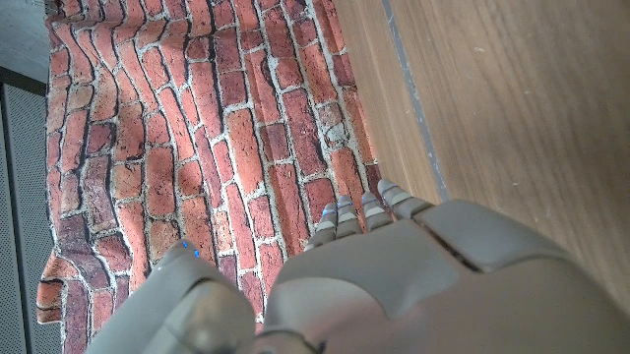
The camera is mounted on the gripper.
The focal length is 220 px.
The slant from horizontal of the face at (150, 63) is 81°.
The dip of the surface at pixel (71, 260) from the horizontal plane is 90°.
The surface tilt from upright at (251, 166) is 6°.
